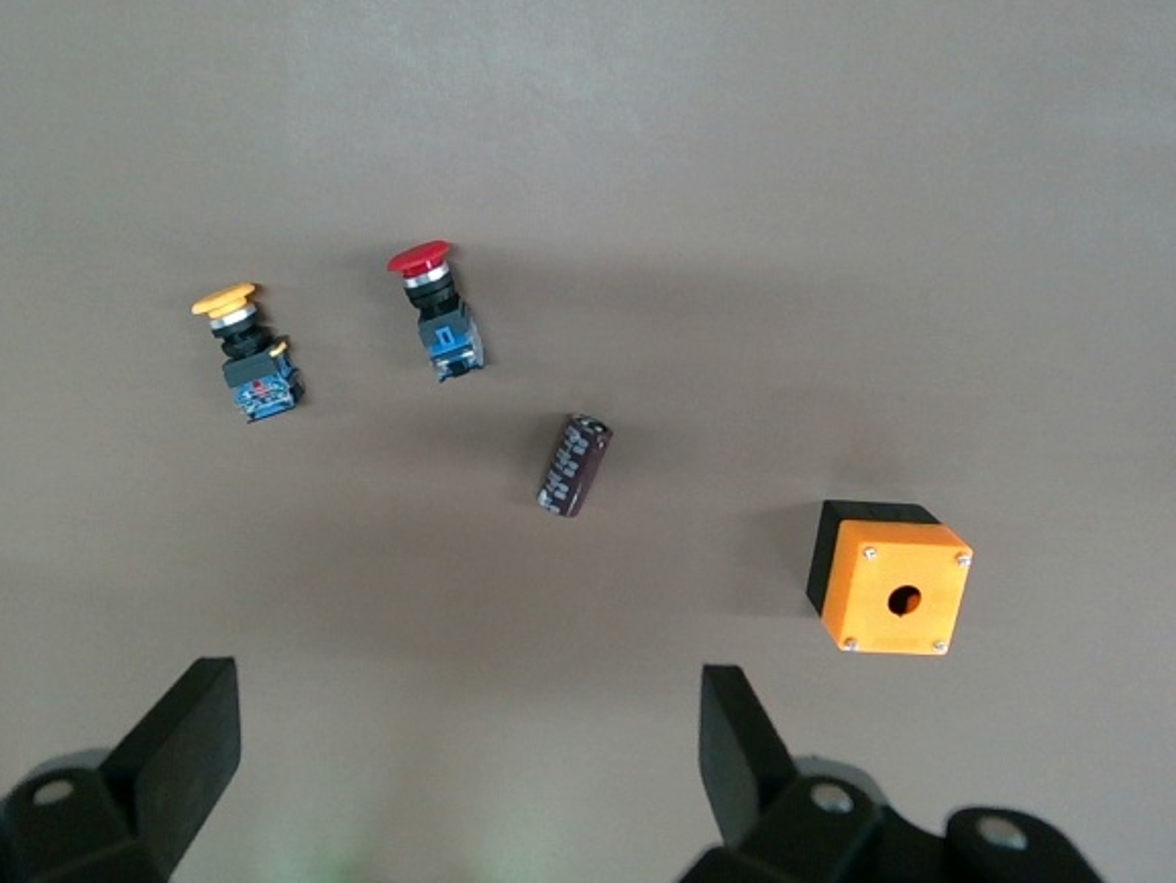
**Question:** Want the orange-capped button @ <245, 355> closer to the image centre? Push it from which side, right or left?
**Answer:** Left.

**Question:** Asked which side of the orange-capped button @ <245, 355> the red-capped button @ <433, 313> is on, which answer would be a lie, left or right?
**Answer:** Left.

